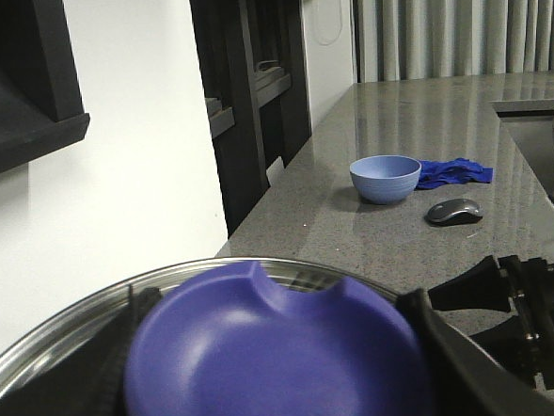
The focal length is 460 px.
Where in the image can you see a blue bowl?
(385, 177)

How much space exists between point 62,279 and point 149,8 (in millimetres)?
360

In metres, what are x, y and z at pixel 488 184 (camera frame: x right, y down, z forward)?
(0.452, -0.051, 0.984)

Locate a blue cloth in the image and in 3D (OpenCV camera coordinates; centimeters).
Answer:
(458, 171), at (39.9, -8.0, 101.0)

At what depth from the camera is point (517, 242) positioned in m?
0.755

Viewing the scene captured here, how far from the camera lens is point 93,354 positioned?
80mm

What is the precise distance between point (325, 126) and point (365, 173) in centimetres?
67.1

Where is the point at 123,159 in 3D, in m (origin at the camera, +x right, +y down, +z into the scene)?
(-0.188, -0.059, 0.567)

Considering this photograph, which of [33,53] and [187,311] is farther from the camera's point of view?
[33,53]

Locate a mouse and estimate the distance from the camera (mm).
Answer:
(452,211), 825 mm

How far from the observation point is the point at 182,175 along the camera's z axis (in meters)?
0.706

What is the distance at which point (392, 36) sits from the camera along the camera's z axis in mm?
2307

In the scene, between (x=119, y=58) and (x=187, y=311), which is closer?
(x=187, y=311)

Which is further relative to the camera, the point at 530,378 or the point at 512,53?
the point at 512,53

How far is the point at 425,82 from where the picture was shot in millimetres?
2265

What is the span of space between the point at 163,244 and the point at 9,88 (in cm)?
33.1

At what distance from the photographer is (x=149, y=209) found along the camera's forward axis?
0.622 metres

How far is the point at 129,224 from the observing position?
582 mm

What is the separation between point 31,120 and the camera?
363 millimetres

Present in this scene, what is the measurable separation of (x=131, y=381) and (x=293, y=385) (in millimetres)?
28
